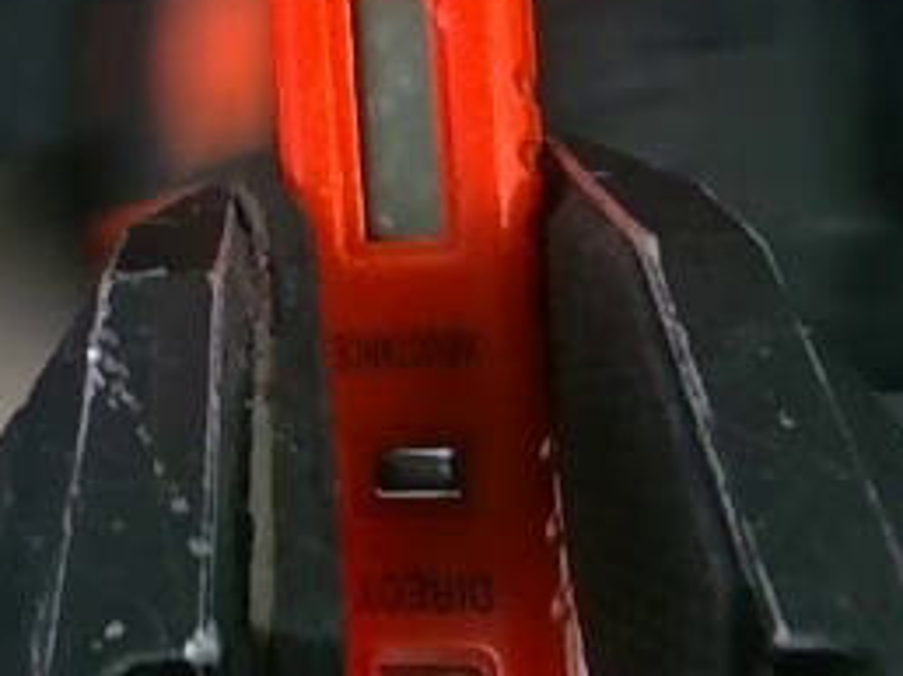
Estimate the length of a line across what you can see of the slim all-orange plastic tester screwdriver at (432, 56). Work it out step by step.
Real size: about 1.7 cm
Edges: (278, 67), (530, 50)
Apparent size = sqrt((530 - 278)^2 + (67 - 50)^2) = 253 px
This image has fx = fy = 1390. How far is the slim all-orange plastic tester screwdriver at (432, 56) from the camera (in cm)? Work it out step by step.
Distance from the camera = focal length * real size / apparent size = 1390 * 1.7 / 253 = 9.3 cm
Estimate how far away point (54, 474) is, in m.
0.064
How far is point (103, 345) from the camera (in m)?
0.071
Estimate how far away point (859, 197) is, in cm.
19.0
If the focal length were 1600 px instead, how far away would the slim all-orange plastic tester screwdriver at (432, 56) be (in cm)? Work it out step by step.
Distance from the camera = focal length * real size / apparent size = 1600 * 1.7 / 253 = 10.8 cm
